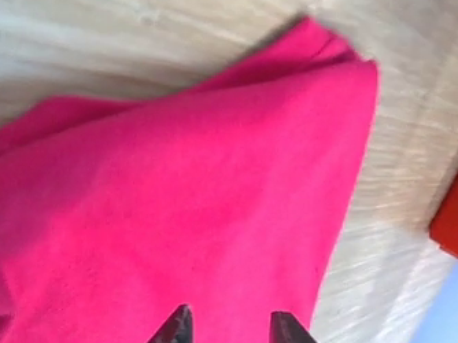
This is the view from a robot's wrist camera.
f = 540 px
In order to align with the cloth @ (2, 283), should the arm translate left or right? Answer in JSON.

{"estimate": "left"}

